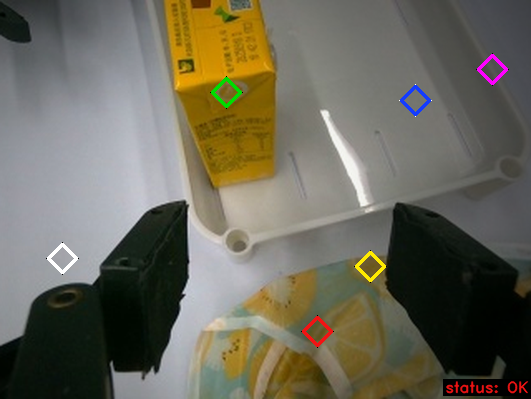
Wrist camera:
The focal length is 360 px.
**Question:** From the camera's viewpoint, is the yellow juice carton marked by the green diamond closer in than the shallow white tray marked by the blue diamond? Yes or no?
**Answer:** yes

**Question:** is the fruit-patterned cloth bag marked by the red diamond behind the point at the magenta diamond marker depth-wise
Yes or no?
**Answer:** no

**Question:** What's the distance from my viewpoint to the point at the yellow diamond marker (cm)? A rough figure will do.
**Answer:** The camera is 17 centimetres from the point at the yellow diamond marker.

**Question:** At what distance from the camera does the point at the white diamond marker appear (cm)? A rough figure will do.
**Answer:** Close to 23 centimetres.

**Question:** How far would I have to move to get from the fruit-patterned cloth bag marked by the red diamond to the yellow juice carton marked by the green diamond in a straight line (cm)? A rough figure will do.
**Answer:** Just about 11 centimetres.

